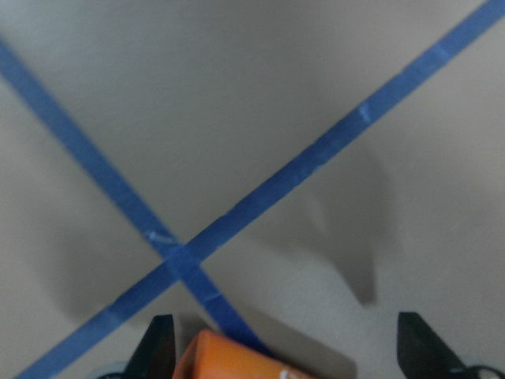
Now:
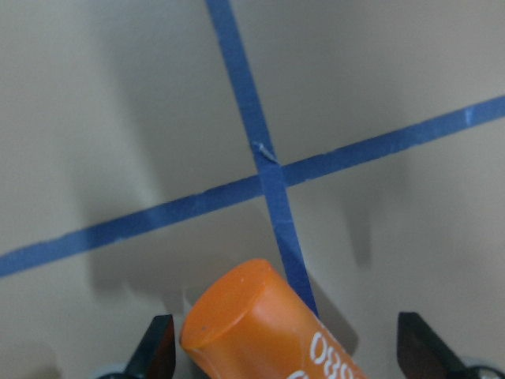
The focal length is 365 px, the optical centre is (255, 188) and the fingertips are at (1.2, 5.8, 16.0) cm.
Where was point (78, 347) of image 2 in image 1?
out of view
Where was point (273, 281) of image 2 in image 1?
[220, 355]
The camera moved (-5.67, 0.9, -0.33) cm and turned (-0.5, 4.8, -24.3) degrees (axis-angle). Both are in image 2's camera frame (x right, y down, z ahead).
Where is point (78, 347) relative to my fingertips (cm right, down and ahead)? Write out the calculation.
In image 1: out of view, so can't triangulate
Estimated depth ≈ 17.2 cm
Right of the camera = (x − centre x) × depth ÷ focal length = (78 − 255) × 17.2 ÷ 365 = -8.3 cm
Down from the camera = (y − centre y) × depth ÷ focal length = (347 − 188) × 17.2 ÷ 365 = 7.5 cm
Offset = (right, down, depth) − fingertips = (-8.3, 7.5, 17.2) − (1.2, 5.8, 16.0) = (-9.5, 1.7, 1.2) cm
Is that point where the fingertips would close? no
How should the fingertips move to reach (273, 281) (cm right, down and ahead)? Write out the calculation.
In image 1: (220, 355)
Lens distortion: small
Without the rotation = (220, 355) rotated by (0.5, -4.8, 24.3) degrees = (124, 318)
Shift in x = 124 − 273 = -149 px
Pixels from centre = 124 − 255 = -131 px
Depth = (focal length × move right − pixels from centre × move ahead) ÷ shift = (365 × (-5.67) − (-131) × (-0.33)) ÷ (-149) = (-2069.55 − 43.23) ÷ (-149) = -2112.78 ÷ (-149) = 14.2 cm
Right of the camera = (x − centre x) × depth ÷ focal length = (273 − 255) × 14.2 ÷ 365 = 0.7 cm
Down from the camera = (y − centre y) × depth ÷ focal length = (281 − 188) × 14.2 ÷ 365 = 3.6 cm
Offset = (right, down, depth) − fingertips = (0.7, 3.6, 14.2) − (1.2, 5.8, 16.0) = (-0.5, -2.2, -1.8) cm
Is that point where the fingertips would close? no
